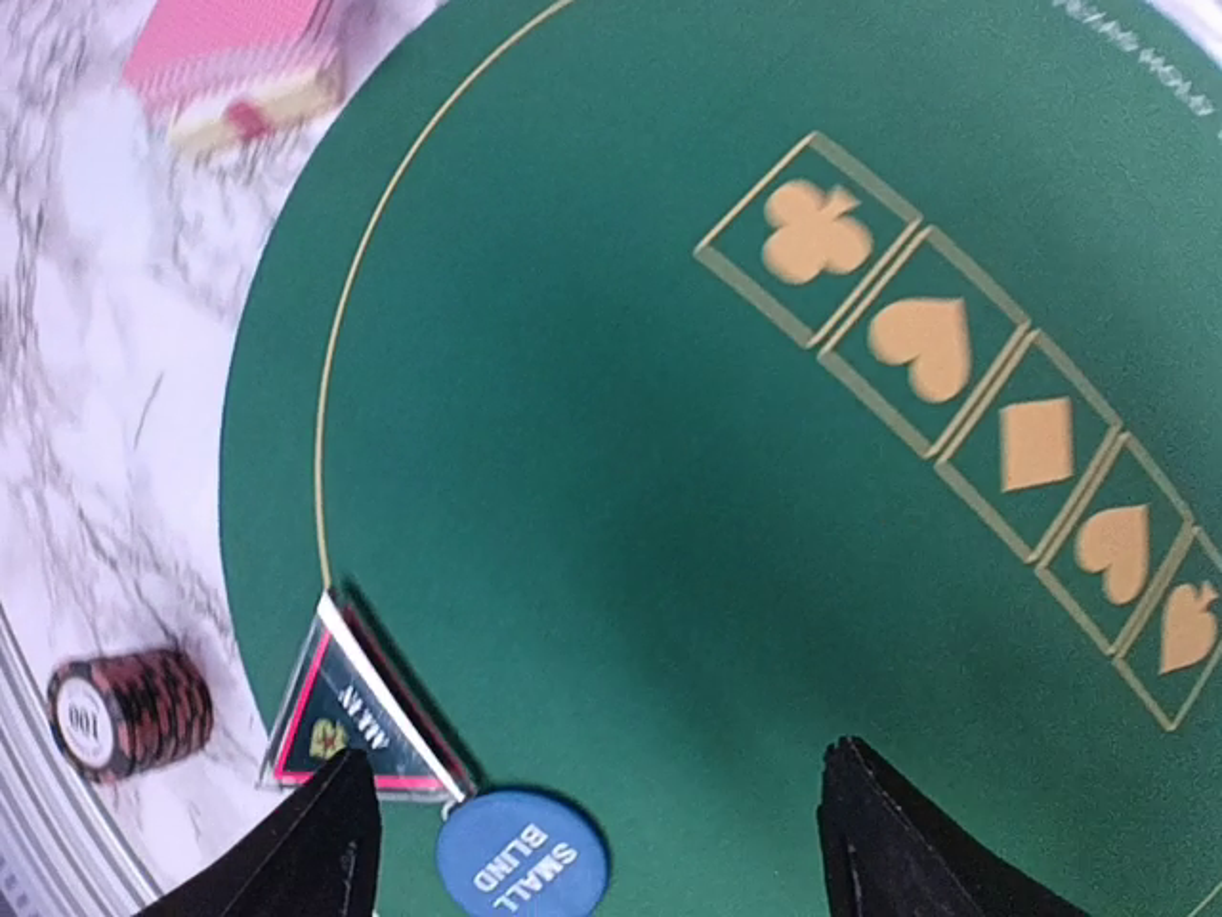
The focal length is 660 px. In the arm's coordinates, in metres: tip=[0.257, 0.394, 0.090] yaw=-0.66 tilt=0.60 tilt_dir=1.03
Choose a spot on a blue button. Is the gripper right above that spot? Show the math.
Blue button: at (524, 854)
Going straight down, the gripper lands at: (623, 691)
Offset right in the picture ≈ -0.028 m
Offset up in the picture ≈ -0.049 m
Picture right, in the arm's axes = (cos(yaw), sin(yaw)) = (cos(-0.66), sin(-0.66)) = (0.790, -0.613)
Picture up, in the arm's axes = (-sin(yaw), cos(yaw)) = (0.613, 0.790)
Move = offset right * picture right + offset up * picture up = -0.028 * (0.790, -0.613) + (-0.049) * (0.613, 0.790) = (-0.052, -0.022) m
Goal = tip + move = (0.257, 0.394) + (-0.052, -0.022) = (0.205, 0.372) m
Length of the move = sqrt((-0.052)^2 + (-0.022)^2) = 0.056 m
Lined up (within 0.02 m)? 0.056 >= 0.02, so no
